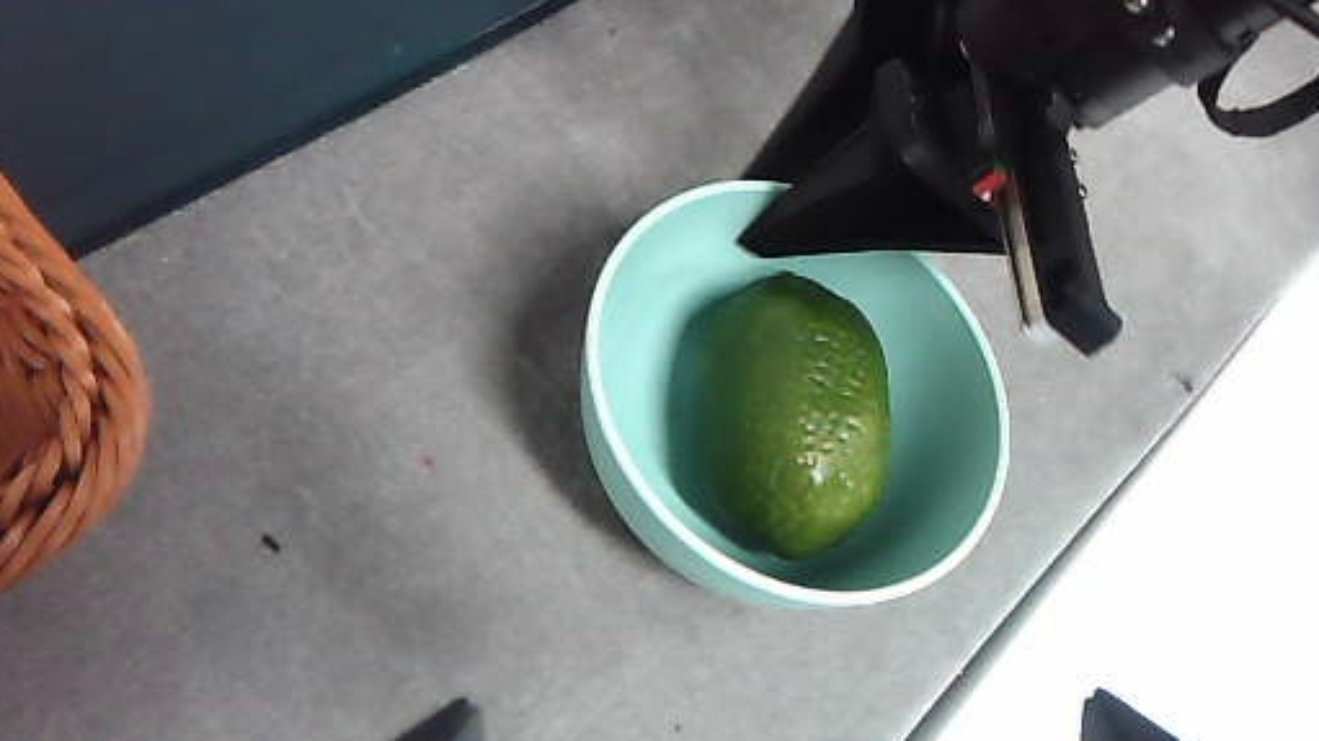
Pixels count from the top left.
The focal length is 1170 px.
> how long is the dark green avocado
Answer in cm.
8.0 centimeters
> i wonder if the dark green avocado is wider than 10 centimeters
no
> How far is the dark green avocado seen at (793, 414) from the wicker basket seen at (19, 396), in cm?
17.3 centimeters
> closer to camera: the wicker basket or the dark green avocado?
the wicker basket
